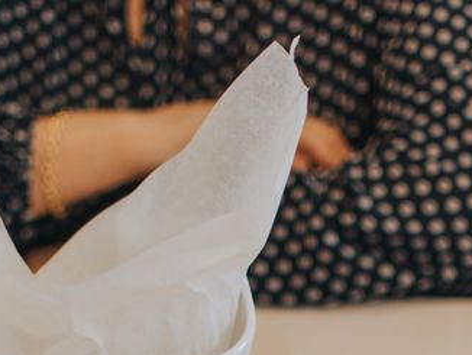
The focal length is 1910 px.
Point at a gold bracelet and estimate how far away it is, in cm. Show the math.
Location: (51, 165)
Edges: (52, 215), (55, 113)
Apparent size = sqrt((55 - 52)^2 + (215 - 113)^2) = 102 px
True size ≈ 8.3 cm
Distance from the camera = focal length * true size / apparent size = 1910 * 8.3 / 102 = 155.4 cm
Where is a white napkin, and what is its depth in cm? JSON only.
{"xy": [144, 249], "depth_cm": 93.9}
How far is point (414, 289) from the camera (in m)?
1.417
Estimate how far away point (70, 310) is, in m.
0.883
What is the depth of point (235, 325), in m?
0.924
